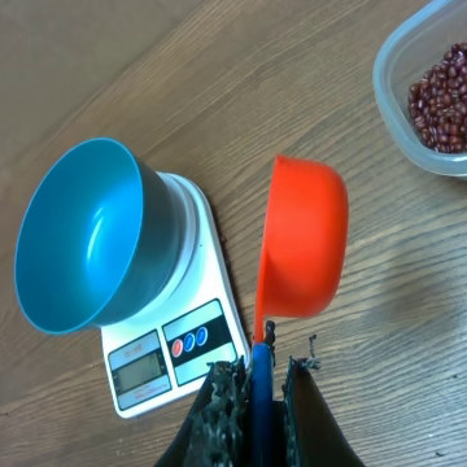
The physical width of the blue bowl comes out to 16.4 cm.
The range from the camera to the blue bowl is 42.6 cm.
